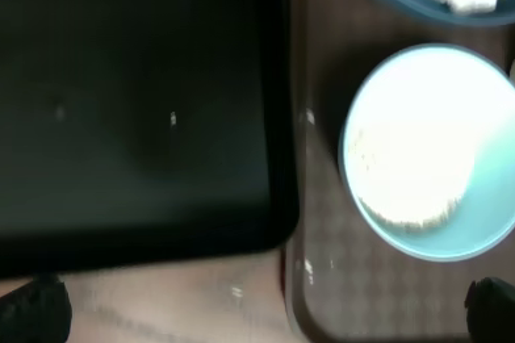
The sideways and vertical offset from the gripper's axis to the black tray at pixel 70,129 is 12 centimetres to the left and 3 centimetres down.
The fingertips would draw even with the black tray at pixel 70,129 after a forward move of 16 centimetres.
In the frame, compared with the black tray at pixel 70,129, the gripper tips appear lower.
